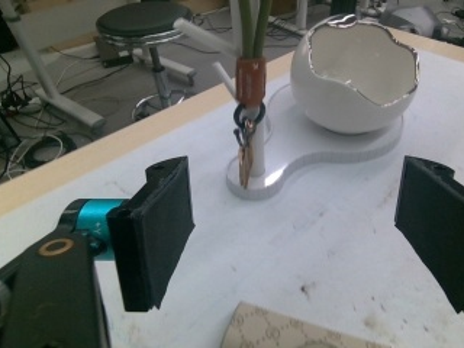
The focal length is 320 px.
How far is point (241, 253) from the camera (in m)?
0.263
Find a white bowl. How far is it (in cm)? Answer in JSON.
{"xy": [355, 68], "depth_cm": 37.6}
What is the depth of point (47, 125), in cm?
144.0
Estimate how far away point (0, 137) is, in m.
1.262
